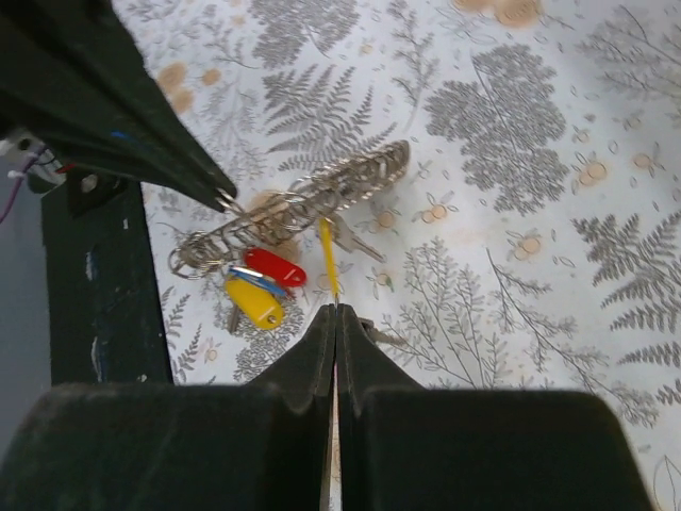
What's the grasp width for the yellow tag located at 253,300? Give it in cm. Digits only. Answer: 2.1
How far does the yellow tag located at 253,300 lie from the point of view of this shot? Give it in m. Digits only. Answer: 0.286
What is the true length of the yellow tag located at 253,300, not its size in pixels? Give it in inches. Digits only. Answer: 1.8
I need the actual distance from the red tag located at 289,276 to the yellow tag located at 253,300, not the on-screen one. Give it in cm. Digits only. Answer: 3.0
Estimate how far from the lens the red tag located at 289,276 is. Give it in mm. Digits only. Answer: 288
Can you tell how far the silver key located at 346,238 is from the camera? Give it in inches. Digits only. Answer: 11.7
